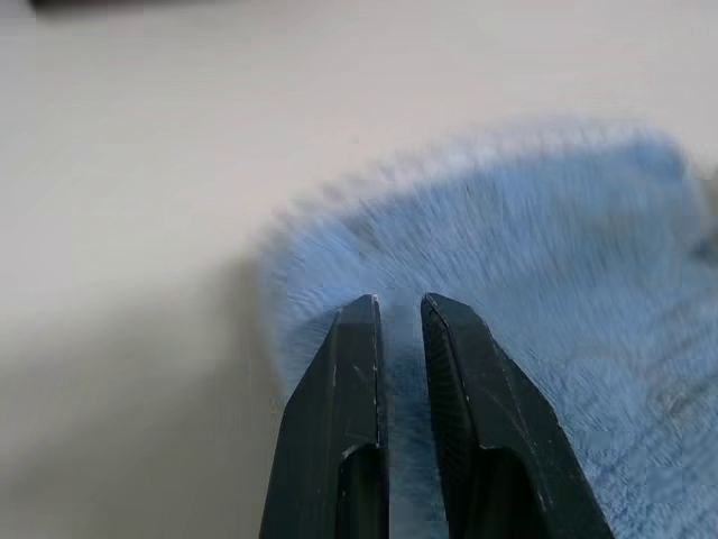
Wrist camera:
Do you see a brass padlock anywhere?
No
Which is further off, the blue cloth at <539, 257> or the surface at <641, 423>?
The blue cloth at <539, 257>
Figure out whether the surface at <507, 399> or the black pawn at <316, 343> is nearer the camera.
Not in this picture
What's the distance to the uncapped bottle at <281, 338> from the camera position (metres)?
No uncapped bottle in view
